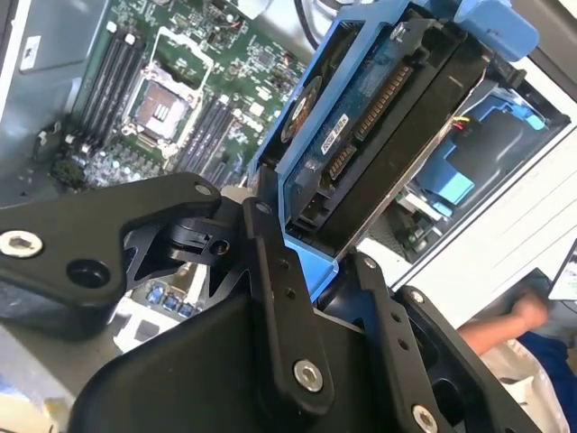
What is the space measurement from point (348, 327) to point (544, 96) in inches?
11.35

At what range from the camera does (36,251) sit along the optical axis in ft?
0.210

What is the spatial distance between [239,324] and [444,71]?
0.089 metres

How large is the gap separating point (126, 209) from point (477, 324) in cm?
99.8

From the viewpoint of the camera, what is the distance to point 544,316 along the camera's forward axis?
90.6 centimetres

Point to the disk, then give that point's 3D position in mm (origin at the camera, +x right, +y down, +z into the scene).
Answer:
(379, 135), at (29, -25, 112)

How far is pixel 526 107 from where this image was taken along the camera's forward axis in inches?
11.76

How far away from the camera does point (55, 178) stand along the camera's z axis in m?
0.453

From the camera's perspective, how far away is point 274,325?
0.071 m

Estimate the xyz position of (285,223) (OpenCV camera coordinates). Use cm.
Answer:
(-0.1, 0.3, 12.4)

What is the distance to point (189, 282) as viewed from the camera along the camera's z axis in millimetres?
450

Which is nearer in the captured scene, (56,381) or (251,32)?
(56,381)

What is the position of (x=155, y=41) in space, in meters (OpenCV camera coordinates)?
(-0.145, -0.191, 0.389)

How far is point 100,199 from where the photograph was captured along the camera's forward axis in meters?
0.083

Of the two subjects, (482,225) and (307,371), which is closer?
(307,371)

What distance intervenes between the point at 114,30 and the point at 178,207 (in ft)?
1.238

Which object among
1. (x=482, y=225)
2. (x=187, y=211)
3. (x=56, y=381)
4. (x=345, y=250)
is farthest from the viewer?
(x=482, y=225)

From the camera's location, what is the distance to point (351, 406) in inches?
2.75
